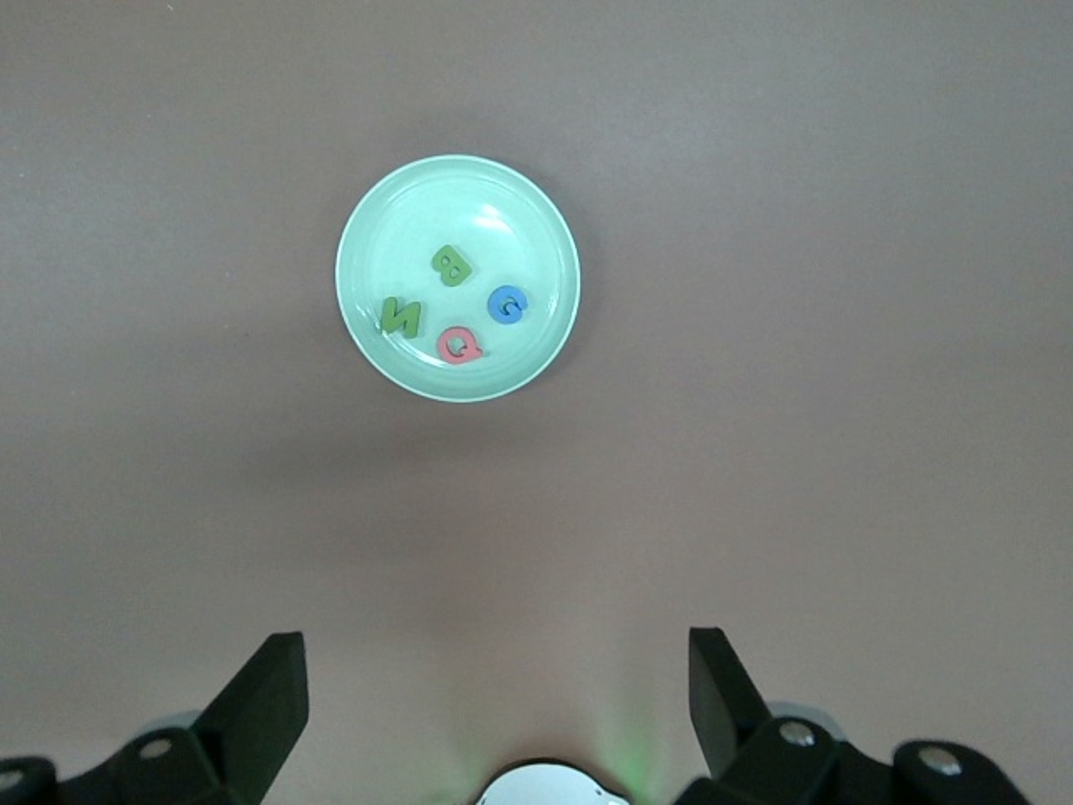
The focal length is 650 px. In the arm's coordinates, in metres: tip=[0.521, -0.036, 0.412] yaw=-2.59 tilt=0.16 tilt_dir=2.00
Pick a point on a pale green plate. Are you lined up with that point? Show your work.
Pale green plate: pixel (471, 205)
Where the gripper would land: (532, 346)
Error right in the picture ≈ -0.048 m
Error up in the picture ≈ 0.116 m
Picture right, in the arm's axes = (cos(yaw), sin(yaw)) = (cos(-2.59), sin(-2.59)) = (-0.852, -0.524)
Picture up, in the arm's axes = (-sin(yaw), cos(yaw)) = (0.524, -0.852)
Move = error right × picture right + error up × picture up = -0.048 × (-0.852, -0.524) + 0.116 × (0.524, -0.852) = (0.102, -0.074) m
New position = tip + move = (0.521, -0.036) + (0.102, -0.074) = (0.623, -0.110) m
Length of the move = √(0.102² + (-0.074)²) = 0.126 m
Lined up (within 0.02 m)? 0.126 ≥ 0.02, so no
